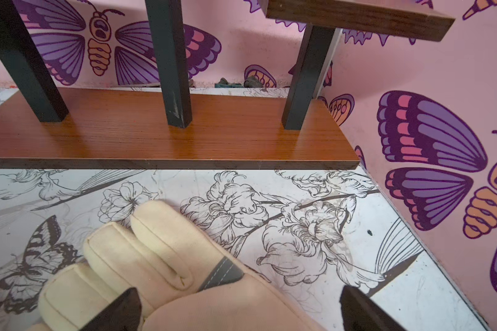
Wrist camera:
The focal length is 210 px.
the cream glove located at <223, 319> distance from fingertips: 5.9 cm
